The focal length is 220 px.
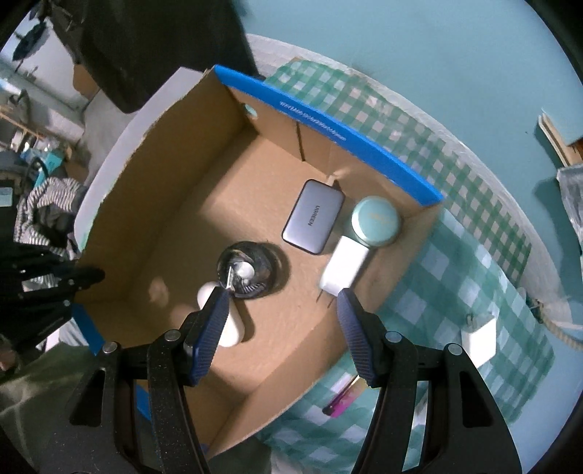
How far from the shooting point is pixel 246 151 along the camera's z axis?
26.7cm

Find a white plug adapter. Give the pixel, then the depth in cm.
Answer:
(346,266), 18.9 cm

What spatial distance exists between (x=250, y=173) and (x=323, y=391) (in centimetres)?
28.0

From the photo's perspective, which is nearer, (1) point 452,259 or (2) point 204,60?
(1) point 452,259

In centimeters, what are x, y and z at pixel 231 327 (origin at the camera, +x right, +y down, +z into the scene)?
(-5.3, 9.6, 21.8)

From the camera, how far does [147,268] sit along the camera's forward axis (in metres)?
0.268

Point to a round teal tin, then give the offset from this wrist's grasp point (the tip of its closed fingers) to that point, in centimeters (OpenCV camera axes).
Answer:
(375, 221), offset (7.6, -4.9, 4.5)

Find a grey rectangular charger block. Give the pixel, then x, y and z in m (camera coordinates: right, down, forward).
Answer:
(313, 226), at (0.029, -0.009, 0.207)

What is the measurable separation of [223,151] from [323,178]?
0.132m

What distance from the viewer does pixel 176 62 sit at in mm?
556

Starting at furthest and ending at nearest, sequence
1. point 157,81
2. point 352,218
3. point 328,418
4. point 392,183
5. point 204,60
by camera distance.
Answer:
point 204,60 → point 157,81 → point 328,418 → point 352,218 → point 392,183

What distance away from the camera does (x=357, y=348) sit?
81 mm

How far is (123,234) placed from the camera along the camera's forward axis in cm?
20.5

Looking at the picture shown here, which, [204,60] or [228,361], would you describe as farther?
[204,60]

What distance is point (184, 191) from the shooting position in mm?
258

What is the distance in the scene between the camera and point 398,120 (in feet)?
1.872

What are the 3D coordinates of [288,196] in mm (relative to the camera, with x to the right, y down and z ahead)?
(7, -45, 253)

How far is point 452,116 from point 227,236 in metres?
0.684

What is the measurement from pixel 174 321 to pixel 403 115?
785 mm

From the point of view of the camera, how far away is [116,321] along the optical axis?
21.3 cm
